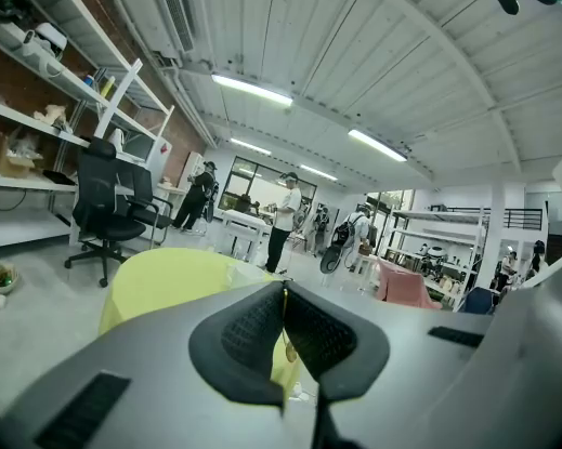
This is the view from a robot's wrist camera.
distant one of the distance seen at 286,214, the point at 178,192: The point at 178,192.
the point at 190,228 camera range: 3.76 m.
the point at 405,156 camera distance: 2.50 m.
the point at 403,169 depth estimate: 3.68 m.
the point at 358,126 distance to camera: 2.70 m.
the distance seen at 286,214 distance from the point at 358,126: 2.31 m.
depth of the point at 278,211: 2.64 m.
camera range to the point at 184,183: 4.98 m.
